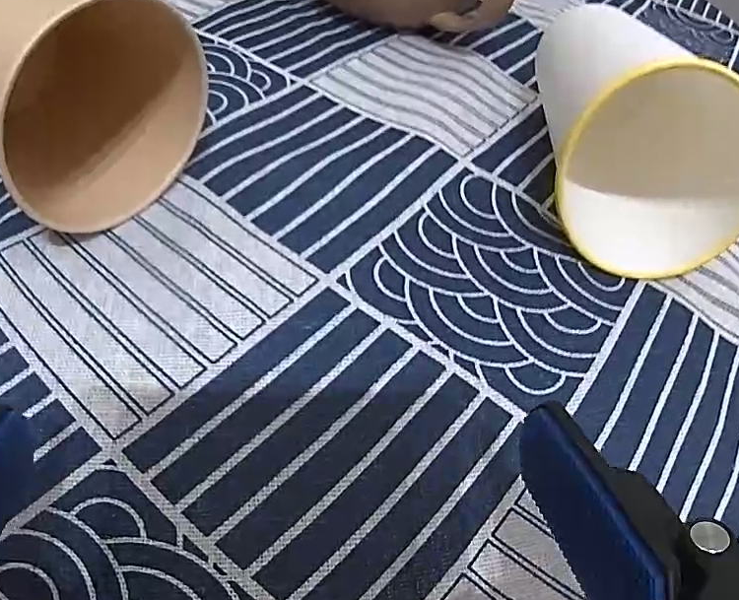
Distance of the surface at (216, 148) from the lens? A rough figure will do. About 20 centimeters.
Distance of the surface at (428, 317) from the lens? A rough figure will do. About 17 centimeters.
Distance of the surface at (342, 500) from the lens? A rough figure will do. About 13 centimeters.
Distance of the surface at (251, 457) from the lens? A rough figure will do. About 13 centimeters.
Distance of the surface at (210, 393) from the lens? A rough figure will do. About 14 centimeters.
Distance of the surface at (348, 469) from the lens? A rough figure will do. About 14 centimeters.
